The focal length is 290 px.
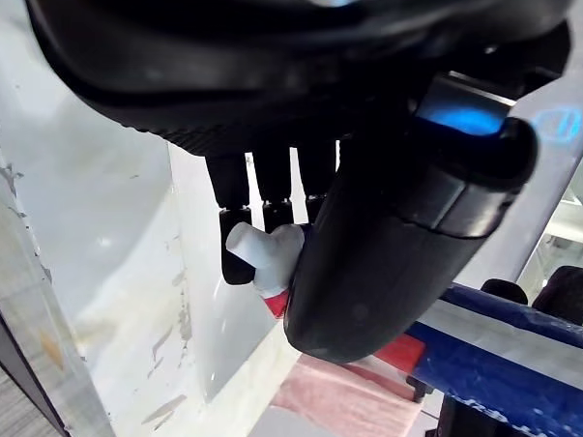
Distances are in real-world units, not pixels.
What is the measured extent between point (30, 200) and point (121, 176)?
4.2 centimetres

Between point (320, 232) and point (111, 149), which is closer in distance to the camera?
point (320, 232)

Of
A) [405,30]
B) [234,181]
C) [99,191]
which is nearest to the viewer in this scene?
[405,30]

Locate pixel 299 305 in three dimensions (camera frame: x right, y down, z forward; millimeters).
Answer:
(2, 23, 76)

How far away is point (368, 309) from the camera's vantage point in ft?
0.203

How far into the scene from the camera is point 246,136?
80 mm

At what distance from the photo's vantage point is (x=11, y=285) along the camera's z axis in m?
0.194

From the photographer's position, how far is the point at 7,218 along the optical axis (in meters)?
0.144

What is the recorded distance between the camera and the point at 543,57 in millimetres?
43

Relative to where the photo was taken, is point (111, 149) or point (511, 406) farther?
point (111, 149)

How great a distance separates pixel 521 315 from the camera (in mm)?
70

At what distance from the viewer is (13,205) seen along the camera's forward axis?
0.134 m

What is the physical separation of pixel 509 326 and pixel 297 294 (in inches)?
2.08

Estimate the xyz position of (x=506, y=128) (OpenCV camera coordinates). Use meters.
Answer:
(0.035, -0.015, 0.047)

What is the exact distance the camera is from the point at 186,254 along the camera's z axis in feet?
0.716

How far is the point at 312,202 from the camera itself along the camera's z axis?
0.431 ft

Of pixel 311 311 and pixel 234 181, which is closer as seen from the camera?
pixel 311 311

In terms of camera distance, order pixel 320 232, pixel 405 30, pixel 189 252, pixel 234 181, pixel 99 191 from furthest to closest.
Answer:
pixel 189 252 > pixel 99 191 > pixel 234 181 > pixel 320 232 > pixel 405 30

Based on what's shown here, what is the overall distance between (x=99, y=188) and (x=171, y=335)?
0.129 meters

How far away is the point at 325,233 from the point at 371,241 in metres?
0.014

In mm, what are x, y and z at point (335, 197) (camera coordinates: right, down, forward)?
(9, -4, 61)

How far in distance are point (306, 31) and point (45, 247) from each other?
15.9 centimetres

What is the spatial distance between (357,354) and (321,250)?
0.098 ft
